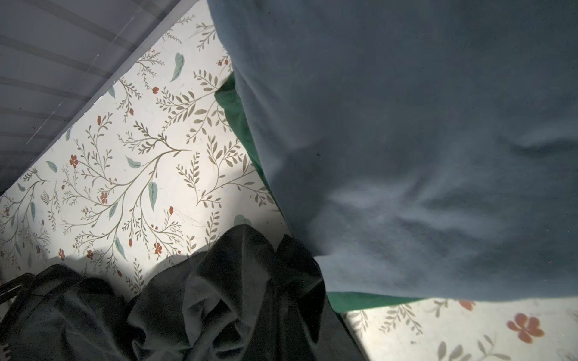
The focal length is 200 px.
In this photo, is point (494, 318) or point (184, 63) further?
point (184, 63)

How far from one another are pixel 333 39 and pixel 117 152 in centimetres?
27.3

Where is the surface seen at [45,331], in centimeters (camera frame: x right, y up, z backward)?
(-32.8, -20.6, -28.4)

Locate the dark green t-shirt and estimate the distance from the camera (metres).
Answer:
(360, 300), 0.144 metres

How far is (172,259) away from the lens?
0.762 ft

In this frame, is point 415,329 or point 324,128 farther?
point 415,329

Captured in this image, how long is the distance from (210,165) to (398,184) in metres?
0.163

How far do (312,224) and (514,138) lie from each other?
10.8cm

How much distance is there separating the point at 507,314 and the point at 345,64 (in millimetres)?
179

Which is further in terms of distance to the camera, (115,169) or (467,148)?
(115,169)

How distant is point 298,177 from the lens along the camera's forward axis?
133mm

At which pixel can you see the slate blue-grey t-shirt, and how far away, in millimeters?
(407, 125), 105 millimeters

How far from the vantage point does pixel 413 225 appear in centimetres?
11.4

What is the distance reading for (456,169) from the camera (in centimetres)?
10.2

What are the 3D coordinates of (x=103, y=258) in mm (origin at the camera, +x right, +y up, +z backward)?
(-241, -107, -279)

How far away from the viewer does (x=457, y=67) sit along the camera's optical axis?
0.316ft

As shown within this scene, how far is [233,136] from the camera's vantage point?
19.1cm

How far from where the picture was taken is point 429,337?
14.7cm

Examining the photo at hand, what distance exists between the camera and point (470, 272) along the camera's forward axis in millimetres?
102
